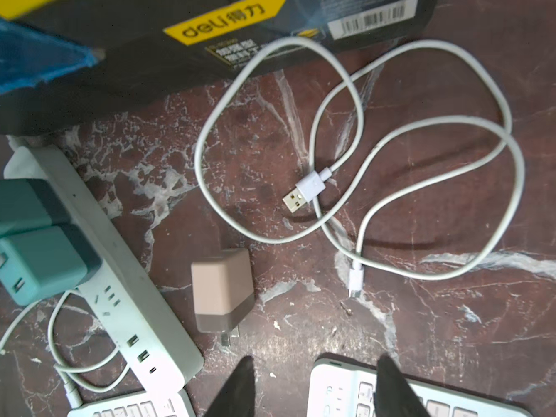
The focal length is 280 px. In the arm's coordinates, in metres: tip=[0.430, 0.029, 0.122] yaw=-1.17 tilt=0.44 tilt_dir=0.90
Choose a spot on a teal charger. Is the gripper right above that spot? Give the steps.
Teal charger: at (52, 260)
Spot straight below the gripper: (346, 277)
Error right in the picture ≈ -0.197 m
Error up in the picture ≈ 0.010 m
Picture right, in the arm's axes = (cos(yaw), sin(yaw)) = (cos(-1.17), sin(-1.17)) = (0.390, -0.921)
Picture up, in the arm's axes = (-sin(yaw), cos(yaw)) = (0.921, 0.390)
Move = error right × picture right + error up × picture up = -0.197 × (0.390, -0.921) + 0.010 × (0.921, 0.390) = (-0.068, 0.185) m
New position = tip + move = (0.430, 0.029) + (-0.068, 0.185) = (0.362, 0.214) m
Length of the move = √((-0.068)² + 0.185²) = 0.197 m
Lined up (within 0.02 m)? 0.197 ≥ 0.02, so no
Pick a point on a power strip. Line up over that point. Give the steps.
Power strip: at (141, 324)
Spot straight below the gripper: (346, 277)
Error right in the picture ≈ -0.158 m
Error up in the picture ≈ -0.044 m
Picture right, in the arm's axes = (cos(yaw), sin(yaw)) = (cos(-1.17), sin(-1.17)) = (0.390, -0.921)
Picture up, in the arm's axes = (-sin(yaw), cos(yaw)) = (0.921, 0.390)
Move = error right × picture right + error up × picture up = -0.158 × (0.390, -0.921) + (-0.044) × (0.921, 0.390) = (-0.102, 0.128) m
New position = tip + move = (0.430, 0.029) + (-0.102, 0.128) = (0.328, 0.157) m
Length of the move = √((-0.102)² + 0.128²) = 0.164 m
Already lined up (within 0.02 m)? 0.164 ≥ 0.02, so no
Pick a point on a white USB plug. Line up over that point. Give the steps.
White USB plug: at (308, 189)
Spot straight below the gripper: (346, 277)
Error right in the picture ≈ -0.025 m
Error up in the picture ≈ 0.056 m
Picture right, in the arm's axes = (cos(yaw), sin(yaw)) = (cos(-1.17), sin(-1.17)) = (0.390, -0.921)
Picture up, in the arm's axes = (-sin(yaw), cos(yaw)) = (0.921, 0.390)
Move = error right × picture right + error up × picture up = -0.025 × (0.390, -0.921) + 0.056 × (0.921, 0.390) = (0.042, 0.045) m
New position = tip + move = (0.430, 0.029) + (0.042, 0.045) = (0.472, 0.074) m
Length of the move = √(0.042² + 0.045²) = 0.062 m
Already lined up (within 0.02 m)? 0.062 ≥ 0.02, so no
